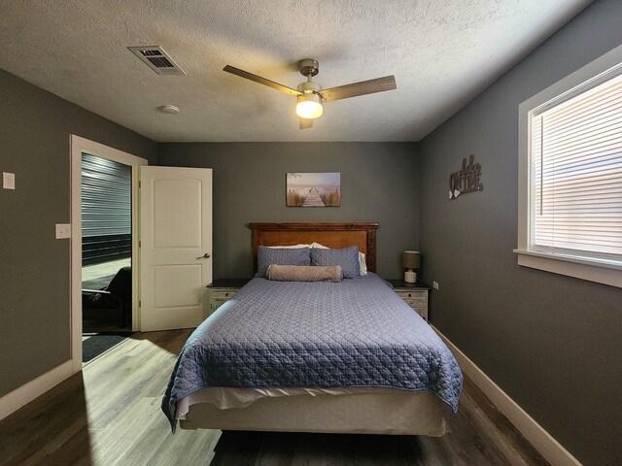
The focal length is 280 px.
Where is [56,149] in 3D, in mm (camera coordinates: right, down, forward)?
(-2156, -713, 2393)

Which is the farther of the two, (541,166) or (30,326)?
(30,326)

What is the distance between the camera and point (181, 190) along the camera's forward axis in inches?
138

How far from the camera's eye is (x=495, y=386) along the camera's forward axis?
6.86 ft

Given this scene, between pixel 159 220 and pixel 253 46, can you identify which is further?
pixel 159 220

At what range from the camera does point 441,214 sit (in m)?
3.11

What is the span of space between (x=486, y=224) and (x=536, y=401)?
1.22 meters

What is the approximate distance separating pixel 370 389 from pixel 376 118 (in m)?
2.50

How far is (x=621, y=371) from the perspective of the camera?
4.13 feet

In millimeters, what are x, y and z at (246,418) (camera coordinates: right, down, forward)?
(-370, 1067, 1616)

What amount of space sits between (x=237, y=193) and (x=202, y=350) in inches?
101

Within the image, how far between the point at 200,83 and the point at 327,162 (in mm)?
1938

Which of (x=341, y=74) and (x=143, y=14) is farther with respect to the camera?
(x=341, y=74)

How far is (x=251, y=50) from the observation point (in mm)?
1765

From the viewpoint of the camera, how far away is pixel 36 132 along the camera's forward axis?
2.22 m

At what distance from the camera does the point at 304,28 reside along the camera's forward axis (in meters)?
1.56

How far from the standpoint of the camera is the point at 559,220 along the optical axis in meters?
1.63

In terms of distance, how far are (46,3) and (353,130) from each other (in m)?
2.62

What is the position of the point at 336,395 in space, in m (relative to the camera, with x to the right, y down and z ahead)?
(0.15, 0.92, 1.59)

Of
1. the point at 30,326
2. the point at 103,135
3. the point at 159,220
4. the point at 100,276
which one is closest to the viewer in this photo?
the point at 30,326

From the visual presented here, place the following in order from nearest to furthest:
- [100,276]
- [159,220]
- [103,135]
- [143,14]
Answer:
[143,14], [103,135], [159,220], [100,276]

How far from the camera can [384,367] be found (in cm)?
155

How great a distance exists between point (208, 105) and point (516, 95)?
2.45 metres
